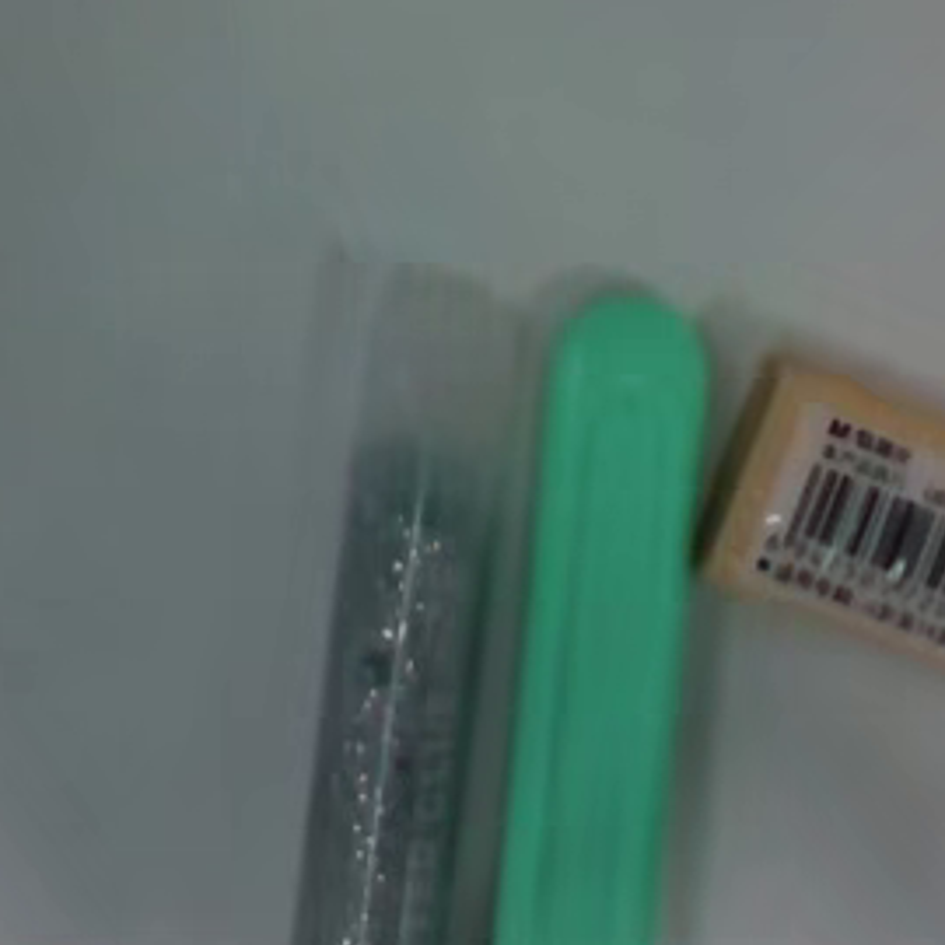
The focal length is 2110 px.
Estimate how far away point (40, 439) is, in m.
0.206
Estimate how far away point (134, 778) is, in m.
0.205
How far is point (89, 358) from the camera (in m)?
0.207
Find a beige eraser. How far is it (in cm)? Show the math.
Position in the image: (887, 519)
Edge pixels: (865, 632), (943, 418)
Apparent size = sqrt((943 - 865)**2 + (632 - 418)**2) = 228 px
Physical size ~ 2.1 cm
Distance from the camera = focal length * physical size / apparent size = 2110 * 2.1 / 228 = 19.4 cm
